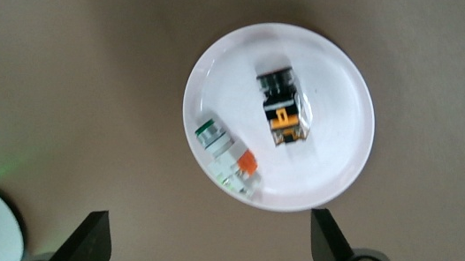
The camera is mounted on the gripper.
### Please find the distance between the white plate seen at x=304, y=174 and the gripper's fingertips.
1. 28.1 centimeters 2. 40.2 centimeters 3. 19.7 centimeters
3.

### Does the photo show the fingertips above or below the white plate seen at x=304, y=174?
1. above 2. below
2.

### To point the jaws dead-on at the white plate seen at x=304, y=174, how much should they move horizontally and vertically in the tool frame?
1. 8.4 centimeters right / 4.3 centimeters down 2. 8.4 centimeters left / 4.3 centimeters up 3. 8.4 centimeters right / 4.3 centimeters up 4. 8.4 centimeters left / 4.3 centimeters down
1.

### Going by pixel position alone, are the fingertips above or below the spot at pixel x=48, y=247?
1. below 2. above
2.

